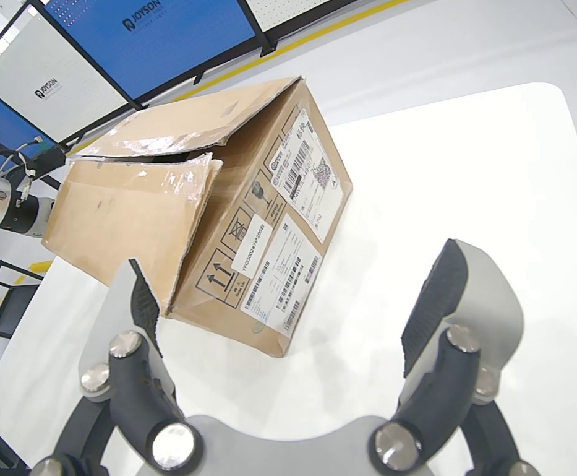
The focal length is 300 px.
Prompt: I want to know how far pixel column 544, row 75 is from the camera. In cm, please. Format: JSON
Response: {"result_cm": 91.8}

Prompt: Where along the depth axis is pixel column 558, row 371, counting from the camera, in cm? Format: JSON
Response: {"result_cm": 21.0}

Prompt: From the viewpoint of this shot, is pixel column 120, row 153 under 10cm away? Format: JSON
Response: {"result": false}

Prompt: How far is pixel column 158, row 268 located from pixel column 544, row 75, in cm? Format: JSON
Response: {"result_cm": 134.0}

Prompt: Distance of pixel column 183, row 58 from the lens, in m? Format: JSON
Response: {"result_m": 2.314}

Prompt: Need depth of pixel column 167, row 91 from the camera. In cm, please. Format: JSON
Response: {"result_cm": 259.0}

